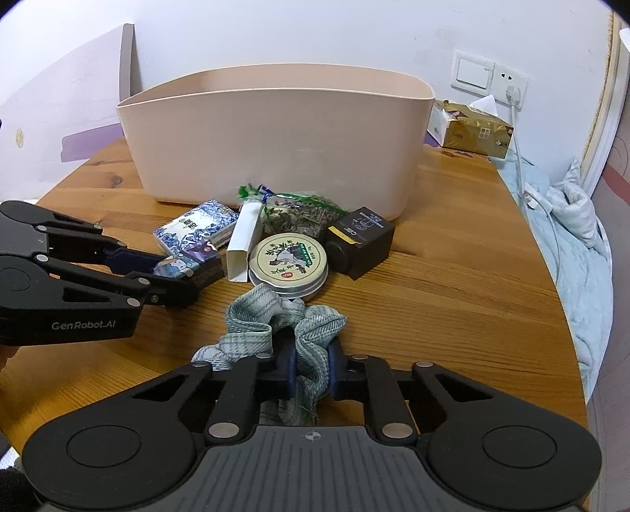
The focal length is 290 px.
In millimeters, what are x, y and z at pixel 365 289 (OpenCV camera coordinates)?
(36, 9, 207)

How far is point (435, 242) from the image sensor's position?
24.6 cm

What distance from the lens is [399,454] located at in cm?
4.9

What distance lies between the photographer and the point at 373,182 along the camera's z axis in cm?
21.3

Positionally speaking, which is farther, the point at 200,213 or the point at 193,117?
the point at 200,213

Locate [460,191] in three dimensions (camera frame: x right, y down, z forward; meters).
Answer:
(0.179, -0.105, 0.316)

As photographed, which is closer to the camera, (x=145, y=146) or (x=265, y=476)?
(x=265, y=476)

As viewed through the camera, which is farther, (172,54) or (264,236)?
(172,54)

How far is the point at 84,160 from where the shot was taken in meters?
0.658

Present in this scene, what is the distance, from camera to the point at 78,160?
0.663 metres

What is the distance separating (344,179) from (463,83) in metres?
0.501

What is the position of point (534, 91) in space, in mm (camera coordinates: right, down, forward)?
(482, -406, 405)

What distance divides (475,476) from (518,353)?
175 millimetres

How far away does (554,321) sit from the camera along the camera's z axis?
0.185 metres

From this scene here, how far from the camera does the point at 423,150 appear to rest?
0.396 metres

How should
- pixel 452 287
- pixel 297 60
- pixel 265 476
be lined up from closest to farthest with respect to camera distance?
pixel 265 476
pixel 452 287
pixel 297 60

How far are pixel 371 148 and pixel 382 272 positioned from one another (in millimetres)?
92

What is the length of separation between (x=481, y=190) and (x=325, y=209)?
0.242 metres

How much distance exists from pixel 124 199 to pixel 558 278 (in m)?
0.582

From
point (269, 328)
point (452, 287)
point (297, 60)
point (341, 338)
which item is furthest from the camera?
point (297, 60)

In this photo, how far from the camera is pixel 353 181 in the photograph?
21.5 cm

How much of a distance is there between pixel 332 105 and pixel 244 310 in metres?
0.141

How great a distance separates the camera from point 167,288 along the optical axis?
16.8cm
